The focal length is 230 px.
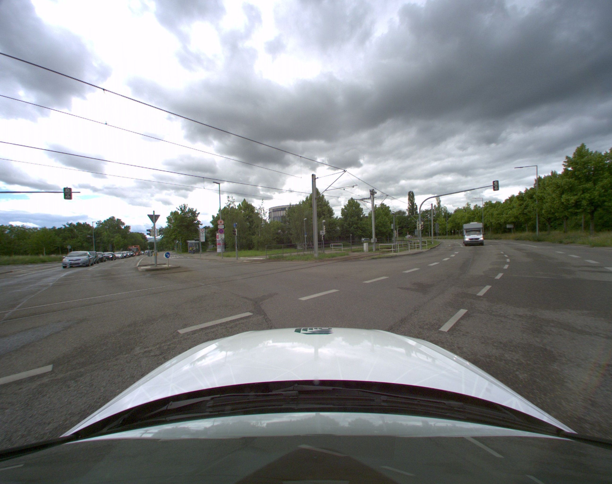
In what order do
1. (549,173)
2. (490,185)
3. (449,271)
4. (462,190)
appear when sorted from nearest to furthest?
(449,271) < (490,185) < (462,190) < (549,173)

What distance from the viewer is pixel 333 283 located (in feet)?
27.1

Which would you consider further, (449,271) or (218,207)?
(218,207)

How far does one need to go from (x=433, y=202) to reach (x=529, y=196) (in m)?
16.0

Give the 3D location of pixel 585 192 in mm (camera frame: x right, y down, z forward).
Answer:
(28474, -4885, 23674)

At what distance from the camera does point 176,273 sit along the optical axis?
537 inches

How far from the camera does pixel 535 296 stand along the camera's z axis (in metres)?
5.47

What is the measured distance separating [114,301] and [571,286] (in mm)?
13128

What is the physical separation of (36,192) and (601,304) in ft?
96.9

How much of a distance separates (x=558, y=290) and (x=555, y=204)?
3162 centimetres

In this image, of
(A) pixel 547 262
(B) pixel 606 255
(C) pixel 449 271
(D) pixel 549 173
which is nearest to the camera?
(C) pixel 449 271

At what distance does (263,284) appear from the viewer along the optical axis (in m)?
8.56

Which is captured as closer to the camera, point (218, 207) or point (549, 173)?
point (549, 173)

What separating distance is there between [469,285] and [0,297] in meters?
16.2

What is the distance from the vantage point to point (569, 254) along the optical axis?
1422cm

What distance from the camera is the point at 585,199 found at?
76.4 ft

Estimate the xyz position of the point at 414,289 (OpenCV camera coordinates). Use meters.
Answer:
(3.12, 1.46, 6.90)

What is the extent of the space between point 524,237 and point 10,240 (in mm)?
90250

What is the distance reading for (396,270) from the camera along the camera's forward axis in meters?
10.7

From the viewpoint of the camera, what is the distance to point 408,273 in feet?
32.5

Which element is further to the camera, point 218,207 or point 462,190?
point 218,207

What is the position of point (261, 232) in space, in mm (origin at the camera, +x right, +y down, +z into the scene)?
(-7540, -1234, 35704)

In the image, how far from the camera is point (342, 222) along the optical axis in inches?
2085
